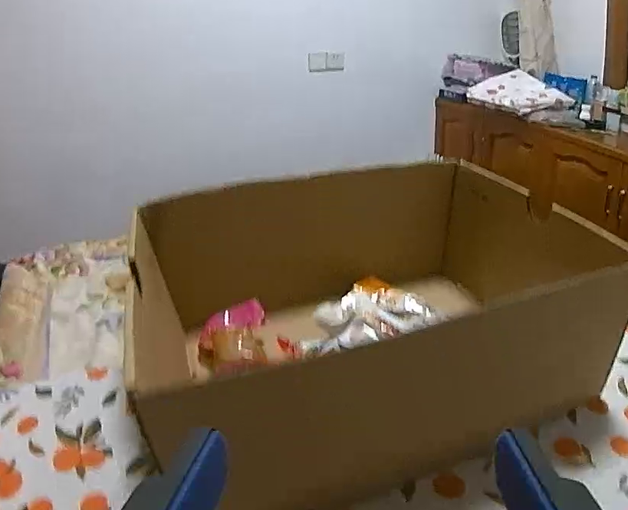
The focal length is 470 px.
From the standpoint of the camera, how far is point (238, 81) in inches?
77.04

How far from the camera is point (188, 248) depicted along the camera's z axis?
38.9cm

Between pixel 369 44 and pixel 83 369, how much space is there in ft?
6.168

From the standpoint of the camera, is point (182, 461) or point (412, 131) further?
point (412, 131)

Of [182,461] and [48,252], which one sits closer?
[182,461]

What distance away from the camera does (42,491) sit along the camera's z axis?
9.87 inches

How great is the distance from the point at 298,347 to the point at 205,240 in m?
0.120

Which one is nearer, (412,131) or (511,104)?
(511,104)

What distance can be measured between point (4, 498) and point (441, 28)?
2.447m

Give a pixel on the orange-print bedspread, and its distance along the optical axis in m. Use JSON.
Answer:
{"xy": [76, 469], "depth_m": 0.269}

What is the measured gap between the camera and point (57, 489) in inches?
9.95

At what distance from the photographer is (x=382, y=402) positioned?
20.9 cm

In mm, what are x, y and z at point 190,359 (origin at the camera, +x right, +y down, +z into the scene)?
(-103, 84, 375)

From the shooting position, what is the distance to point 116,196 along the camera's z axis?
196.4 cm

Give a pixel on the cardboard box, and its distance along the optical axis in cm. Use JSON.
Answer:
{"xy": [366, 416], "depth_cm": 21.0}

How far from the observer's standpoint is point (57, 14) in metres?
1.547

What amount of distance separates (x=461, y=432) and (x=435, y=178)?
10.40 inches

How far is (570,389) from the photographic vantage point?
0.907 ft

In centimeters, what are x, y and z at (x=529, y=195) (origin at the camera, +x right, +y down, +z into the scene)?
(17.5, -5.2, 35.7)
